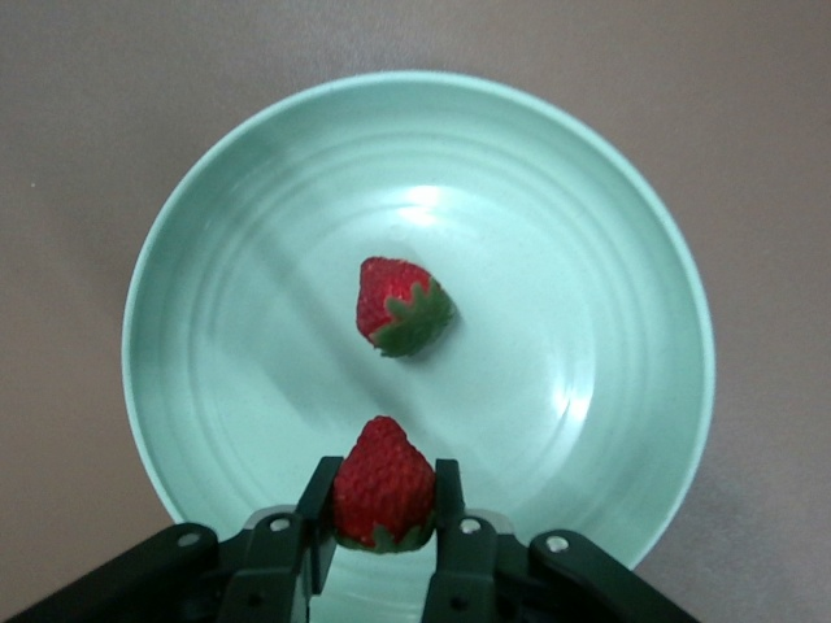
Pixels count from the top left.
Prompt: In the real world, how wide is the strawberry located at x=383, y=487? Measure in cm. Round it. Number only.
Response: 3

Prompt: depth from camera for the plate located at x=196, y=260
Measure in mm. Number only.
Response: 178

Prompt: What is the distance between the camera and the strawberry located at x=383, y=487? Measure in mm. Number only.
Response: 135

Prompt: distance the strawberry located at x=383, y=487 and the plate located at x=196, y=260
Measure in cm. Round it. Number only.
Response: 11

